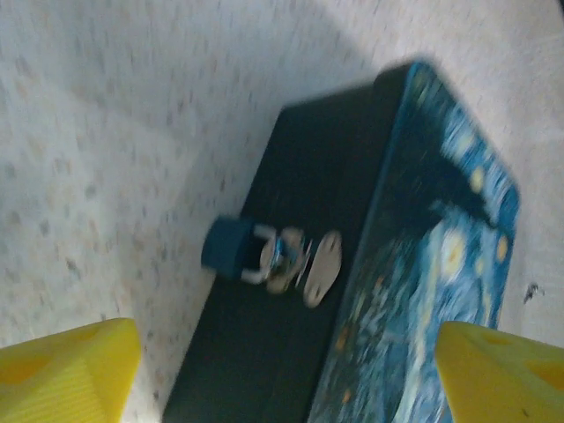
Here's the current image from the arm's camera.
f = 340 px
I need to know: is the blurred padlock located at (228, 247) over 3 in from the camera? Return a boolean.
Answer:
true
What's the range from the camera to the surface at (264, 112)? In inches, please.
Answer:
6.7 in
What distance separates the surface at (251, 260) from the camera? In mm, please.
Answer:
137 mm
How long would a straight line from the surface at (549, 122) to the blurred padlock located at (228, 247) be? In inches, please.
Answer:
21.6 in
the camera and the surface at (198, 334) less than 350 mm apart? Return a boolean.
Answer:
true
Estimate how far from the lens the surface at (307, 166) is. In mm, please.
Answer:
139 mm
